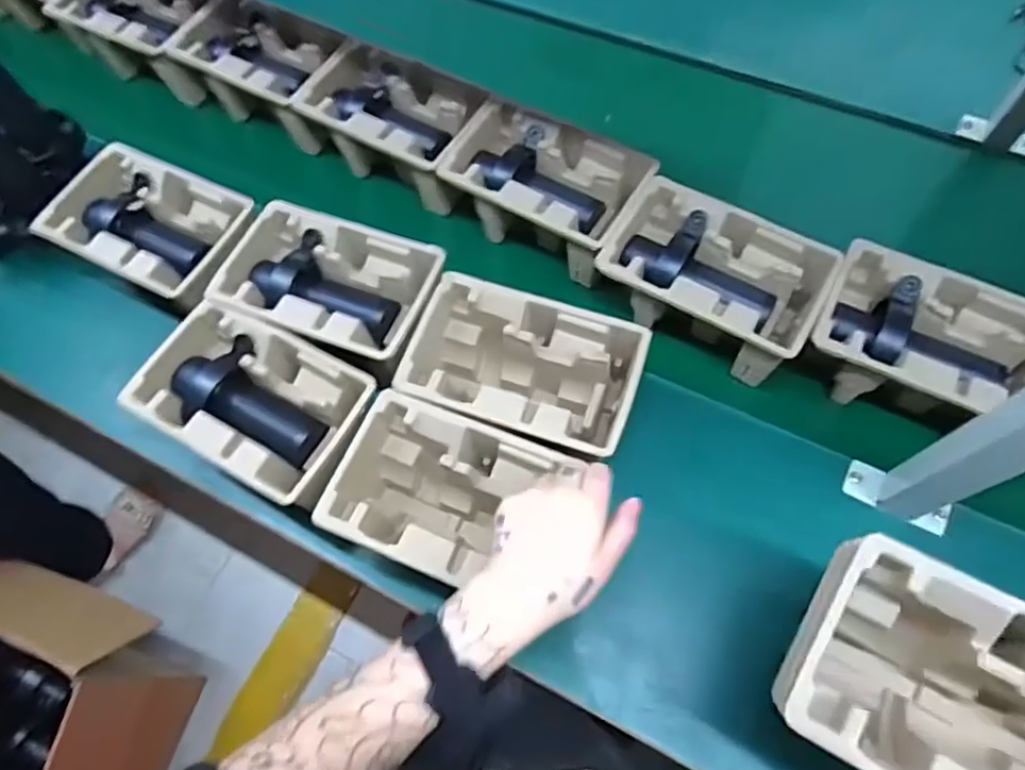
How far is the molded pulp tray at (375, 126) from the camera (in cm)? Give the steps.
Edges: (347, 42), (447, 214)
True size: about 26.0 cm
Apparent size = sqrt((447 - 347)^2 + (214 - 42)^2) = 199 px
Focal length: about 640 px
Distance from the camera = focal length * true size / apparent size = 640 * 26.0 / 199 = 83.6 cm
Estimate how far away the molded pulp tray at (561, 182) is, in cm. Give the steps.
Edges: (453, 140), (615, 217)
True size: about 21.9 cm
Apparent size = sqrt((615 - 453)^2 + (217 - 140)^2) = 179 px
Distance from the camera = focal length * true size / apparent size = 640 * 21.9 / 179 = 78.3 cm
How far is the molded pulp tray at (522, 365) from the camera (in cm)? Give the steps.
Edges: (416, 325), (635, 397)
True size: about 24.4 cm
Apparent size = sqrt((635 - 416)^2 + (397 - 325)^2) = 231 px
Distance from the camera = focal length * true size / apparent size = 640 * 24.4 / 231 = 67.6 cm
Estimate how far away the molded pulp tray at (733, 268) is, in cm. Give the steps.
Edges: (606, 234), (814, 325)
True size: about 25.4 cm
Apparent size = sqrt((814 - 606)^2 + (325 - 234)^2) = 227 px
Distance from the camera = focal length * true size / apparent size = 640 * 25.4 / 227 = 71.6 cm
